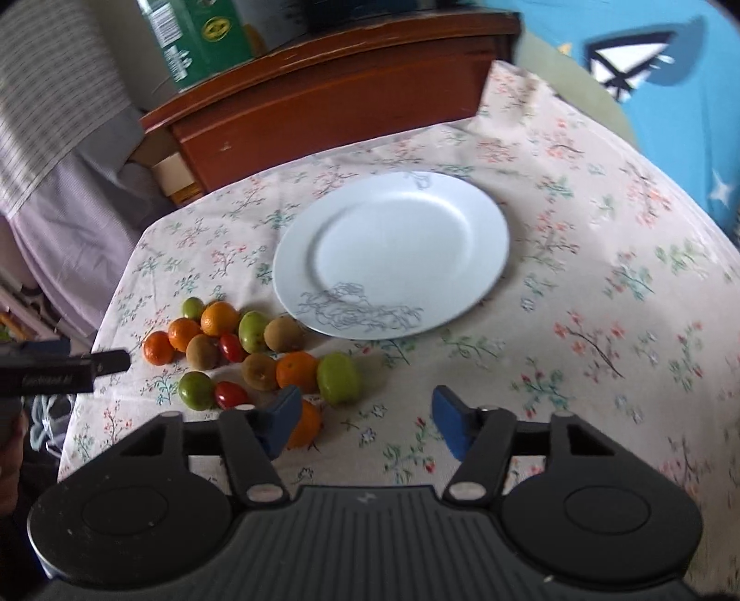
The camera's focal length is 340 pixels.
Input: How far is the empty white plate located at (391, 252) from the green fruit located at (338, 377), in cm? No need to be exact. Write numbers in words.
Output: thirteen centimetres
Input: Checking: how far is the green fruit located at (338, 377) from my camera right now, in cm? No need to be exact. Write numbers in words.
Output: twenty-one centimetres
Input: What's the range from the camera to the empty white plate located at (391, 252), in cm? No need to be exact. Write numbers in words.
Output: twenty-nine centimetres
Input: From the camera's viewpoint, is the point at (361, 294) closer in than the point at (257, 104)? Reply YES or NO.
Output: YES
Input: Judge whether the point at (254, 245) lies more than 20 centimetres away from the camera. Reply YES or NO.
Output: YES
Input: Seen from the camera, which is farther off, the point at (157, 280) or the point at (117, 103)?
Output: the point at (117, 103)
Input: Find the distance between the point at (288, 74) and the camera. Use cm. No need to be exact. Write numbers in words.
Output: thirty-three centimetres
